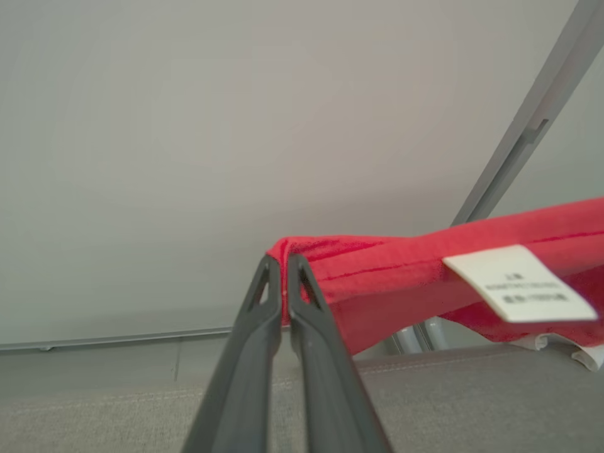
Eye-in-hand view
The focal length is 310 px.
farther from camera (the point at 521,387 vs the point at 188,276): The point at 188,276.
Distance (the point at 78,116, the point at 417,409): 408 mm.
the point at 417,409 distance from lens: 260 mm.
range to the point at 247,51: 277 mm.
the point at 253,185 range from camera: 385 mm.
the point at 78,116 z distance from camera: 290 mm.
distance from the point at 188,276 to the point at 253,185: 205 mm.
